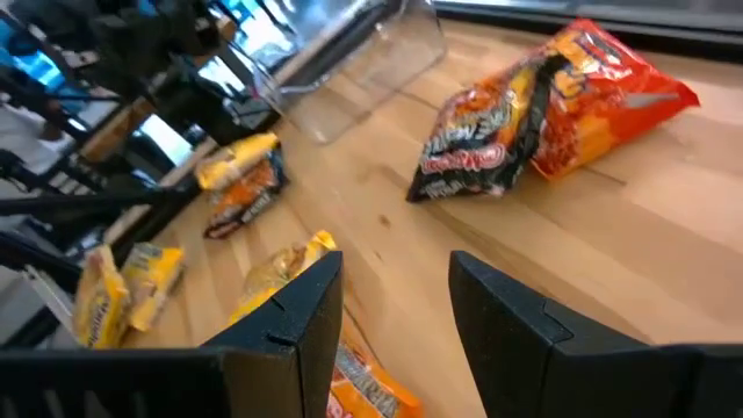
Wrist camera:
> Is the fingertip distance to the red-orange Maruchan packet seen at (615, 96) shorter than 50 centimetres?
A. Yes
B. No
A. Yes
